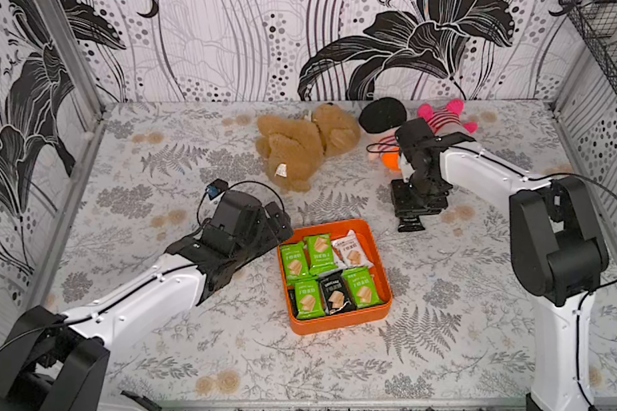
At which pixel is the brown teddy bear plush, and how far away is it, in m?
(295, 150), 1.013 m
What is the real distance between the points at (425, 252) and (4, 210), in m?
0.81
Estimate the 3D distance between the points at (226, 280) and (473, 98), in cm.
86.8
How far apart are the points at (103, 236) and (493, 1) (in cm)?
96.9
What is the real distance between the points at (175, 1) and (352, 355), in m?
0.79
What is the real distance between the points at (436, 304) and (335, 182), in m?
0.33
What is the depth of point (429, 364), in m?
0.84
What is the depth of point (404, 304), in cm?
90.8
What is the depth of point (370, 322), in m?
0.88
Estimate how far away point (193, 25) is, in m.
1.09
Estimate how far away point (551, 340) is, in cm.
60.6
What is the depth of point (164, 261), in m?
0.60
